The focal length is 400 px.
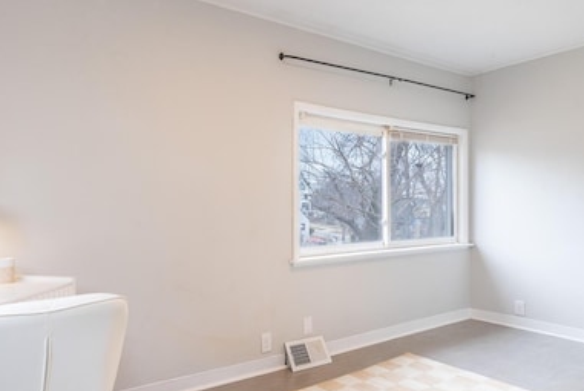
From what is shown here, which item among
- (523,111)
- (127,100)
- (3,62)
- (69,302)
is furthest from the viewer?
(523,111)

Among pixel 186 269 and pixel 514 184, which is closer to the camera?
pixel 186 269

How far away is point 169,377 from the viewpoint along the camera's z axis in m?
2.38

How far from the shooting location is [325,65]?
3294 millimetres

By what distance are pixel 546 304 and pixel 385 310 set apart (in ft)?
5.15

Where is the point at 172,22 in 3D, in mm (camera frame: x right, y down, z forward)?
(-774, -1093, 2504)

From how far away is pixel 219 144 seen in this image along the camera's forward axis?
2678 millimetres

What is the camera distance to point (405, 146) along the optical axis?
4.09m

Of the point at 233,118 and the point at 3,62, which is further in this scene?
the point at 233,118

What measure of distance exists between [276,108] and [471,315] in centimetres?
315

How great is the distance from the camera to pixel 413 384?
2.74 m

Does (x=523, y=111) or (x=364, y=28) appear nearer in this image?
(x=364, y=28)

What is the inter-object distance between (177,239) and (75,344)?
52.7 inches

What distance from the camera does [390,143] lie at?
3899 millimetres

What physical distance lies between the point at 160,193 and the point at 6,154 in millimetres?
848

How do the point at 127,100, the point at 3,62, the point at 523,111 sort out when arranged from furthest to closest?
the point at 523,111
the point at 127,100
the point at 3,62

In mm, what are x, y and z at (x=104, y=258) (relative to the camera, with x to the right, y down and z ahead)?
(-1097, 369, 2182)

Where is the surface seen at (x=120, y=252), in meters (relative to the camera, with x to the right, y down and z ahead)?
(-1.03, 0.34, 2.24)

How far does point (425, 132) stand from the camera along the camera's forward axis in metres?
4.20

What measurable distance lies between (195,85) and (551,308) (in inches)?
148

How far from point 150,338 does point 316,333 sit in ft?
4.42

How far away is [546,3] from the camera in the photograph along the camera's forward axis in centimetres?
310

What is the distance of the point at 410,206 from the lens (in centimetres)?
415
